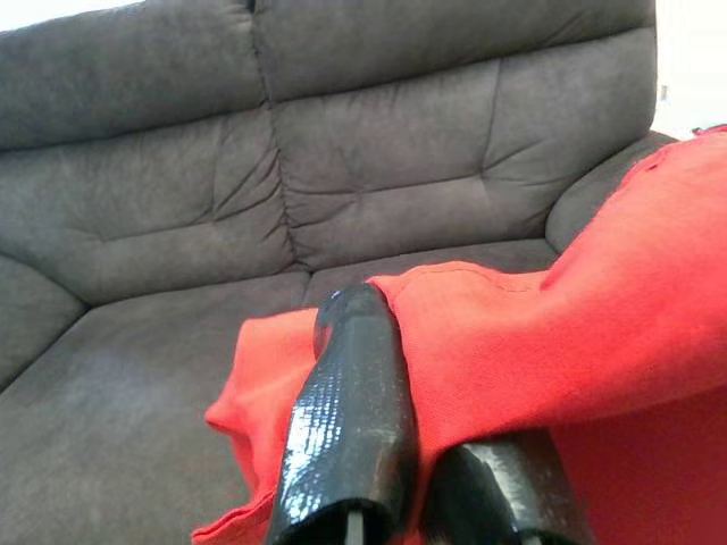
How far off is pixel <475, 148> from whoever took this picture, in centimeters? 83.9cm
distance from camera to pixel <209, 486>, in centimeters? 53.1cm
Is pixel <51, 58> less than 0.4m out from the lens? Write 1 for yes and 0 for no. 0
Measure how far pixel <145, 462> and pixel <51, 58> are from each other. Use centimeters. 73.1cm
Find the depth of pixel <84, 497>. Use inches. 21.2in
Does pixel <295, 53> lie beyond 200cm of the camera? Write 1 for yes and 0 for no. 0
